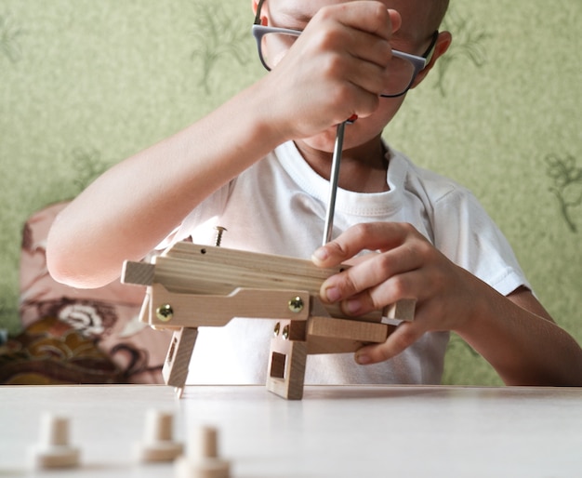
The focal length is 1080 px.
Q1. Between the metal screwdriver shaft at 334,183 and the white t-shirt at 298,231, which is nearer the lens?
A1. The metal screwdriver shaft.

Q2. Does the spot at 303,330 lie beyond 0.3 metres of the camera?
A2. yep

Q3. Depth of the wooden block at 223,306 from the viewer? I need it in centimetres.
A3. It's 64.6 centimetres away.

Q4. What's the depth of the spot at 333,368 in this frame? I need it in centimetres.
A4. Around 85.0 centimetres.

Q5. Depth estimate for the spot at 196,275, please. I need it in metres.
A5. I'd estimate 0.645 metres.

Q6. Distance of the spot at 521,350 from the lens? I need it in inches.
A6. The spot at 521,350 sits about 31.8 inches away.

